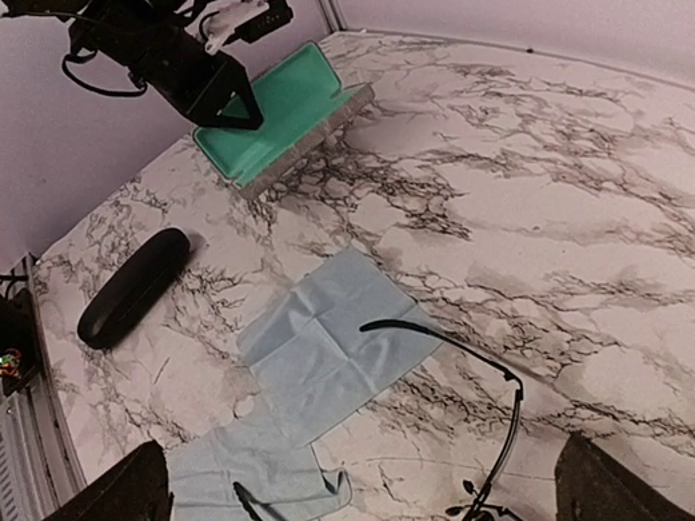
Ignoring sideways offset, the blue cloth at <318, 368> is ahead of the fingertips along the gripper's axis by 20 cm.
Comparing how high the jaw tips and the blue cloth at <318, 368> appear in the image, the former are lower.
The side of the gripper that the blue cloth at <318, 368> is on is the left.
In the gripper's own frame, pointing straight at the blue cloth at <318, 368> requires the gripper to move down.
